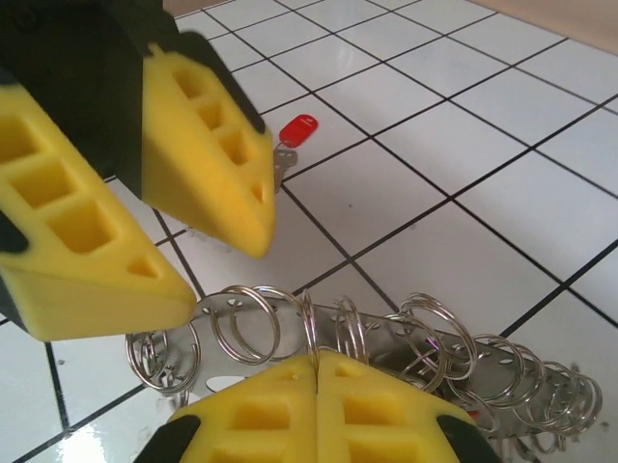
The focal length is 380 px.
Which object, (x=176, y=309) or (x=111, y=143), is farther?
(x=111, y=143)

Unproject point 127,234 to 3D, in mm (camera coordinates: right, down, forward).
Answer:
(-40, 0, 85)

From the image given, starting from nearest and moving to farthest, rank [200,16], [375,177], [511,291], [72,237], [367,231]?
1. [72,237]
2. [511,291]
3. [367,231]
4. [375,177]
5. [200,16]

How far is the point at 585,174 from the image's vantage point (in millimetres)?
309

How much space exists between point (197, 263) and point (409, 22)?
432 mm

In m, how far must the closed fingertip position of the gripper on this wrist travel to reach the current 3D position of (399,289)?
0.173

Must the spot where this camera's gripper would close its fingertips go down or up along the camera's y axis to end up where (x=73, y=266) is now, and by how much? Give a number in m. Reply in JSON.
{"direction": "up", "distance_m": 0.028}

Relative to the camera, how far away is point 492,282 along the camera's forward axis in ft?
0.833

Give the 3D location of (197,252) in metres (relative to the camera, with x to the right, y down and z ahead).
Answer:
(-0.084, 0.013, 0.288)

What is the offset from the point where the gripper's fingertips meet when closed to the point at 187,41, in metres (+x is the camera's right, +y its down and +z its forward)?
(-0.040, -0.095, 0.025)

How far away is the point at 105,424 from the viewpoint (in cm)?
21.5

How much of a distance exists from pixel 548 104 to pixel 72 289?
0.430m

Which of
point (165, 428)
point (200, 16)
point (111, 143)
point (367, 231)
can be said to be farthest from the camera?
point (200, 16)

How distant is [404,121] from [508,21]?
257 millimetres

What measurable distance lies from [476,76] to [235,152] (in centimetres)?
38.4

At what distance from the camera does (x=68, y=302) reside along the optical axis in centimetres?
8.0

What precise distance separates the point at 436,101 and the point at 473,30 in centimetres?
17.1

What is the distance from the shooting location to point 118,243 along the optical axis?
8.3 centimetres

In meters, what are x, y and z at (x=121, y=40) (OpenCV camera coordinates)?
(-0.053, -0.056, 0.107)

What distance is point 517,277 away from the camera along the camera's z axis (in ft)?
0.837

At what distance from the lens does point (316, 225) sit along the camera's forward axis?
0.973 ft

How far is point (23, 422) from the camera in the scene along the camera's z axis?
0.219m

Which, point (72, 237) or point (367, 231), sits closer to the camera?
point (72, 237)

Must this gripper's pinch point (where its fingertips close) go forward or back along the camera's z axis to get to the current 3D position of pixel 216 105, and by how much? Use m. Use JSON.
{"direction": "forward", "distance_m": 0.023}

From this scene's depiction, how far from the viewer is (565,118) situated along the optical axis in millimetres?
355

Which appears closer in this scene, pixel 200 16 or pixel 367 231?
pixel 367 231
